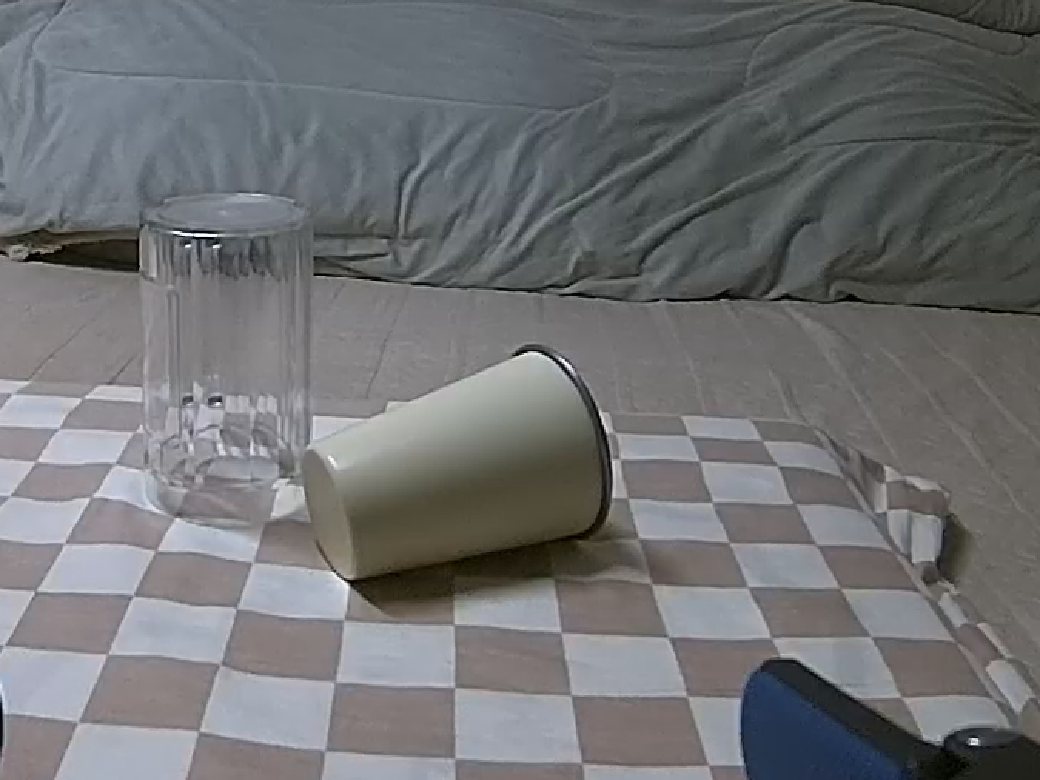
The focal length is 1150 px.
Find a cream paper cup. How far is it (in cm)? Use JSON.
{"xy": [496, 460], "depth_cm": 43.7}
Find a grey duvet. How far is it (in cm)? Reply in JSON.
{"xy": [489, 111], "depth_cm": 118.7}
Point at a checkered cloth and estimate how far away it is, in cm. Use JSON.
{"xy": [258, 766], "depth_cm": 33.7}
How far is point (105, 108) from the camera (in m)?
1.17
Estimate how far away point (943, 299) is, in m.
1.14
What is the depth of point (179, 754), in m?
0.34
